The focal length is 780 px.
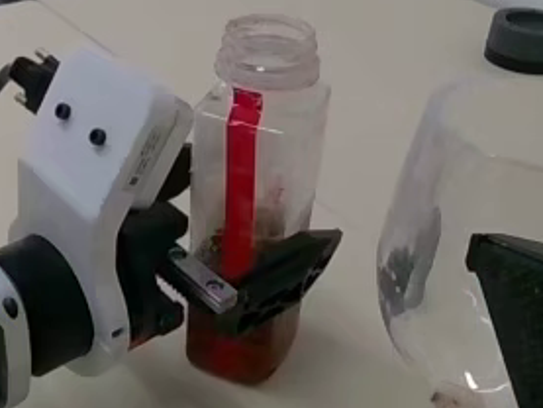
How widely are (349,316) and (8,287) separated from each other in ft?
0.628

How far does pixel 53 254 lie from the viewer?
0.242 metres

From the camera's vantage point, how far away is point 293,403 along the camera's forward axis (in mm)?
331

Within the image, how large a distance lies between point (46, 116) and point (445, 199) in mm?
124

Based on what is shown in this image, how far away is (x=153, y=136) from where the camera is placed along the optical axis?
22.7 centimetres

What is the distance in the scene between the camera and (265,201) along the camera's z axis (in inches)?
11.09

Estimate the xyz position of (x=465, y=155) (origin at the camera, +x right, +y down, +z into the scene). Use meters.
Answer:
(0.044, -0.011, 0.190)

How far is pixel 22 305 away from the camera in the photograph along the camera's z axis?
0.754ft

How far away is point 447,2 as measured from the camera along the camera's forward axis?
75.0 centimetres

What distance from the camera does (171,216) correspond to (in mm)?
275

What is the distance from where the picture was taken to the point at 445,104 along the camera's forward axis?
0.685 ft

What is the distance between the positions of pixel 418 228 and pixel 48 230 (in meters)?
0.115

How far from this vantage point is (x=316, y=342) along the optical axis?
0.362 meters

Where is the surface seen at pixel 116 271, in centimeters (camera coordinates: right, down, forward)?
(-5.1, 2.3, 25.4)

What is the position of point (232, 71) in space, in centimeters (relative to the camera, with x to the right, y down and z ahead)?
(-1.4, -4.6, 27.0)
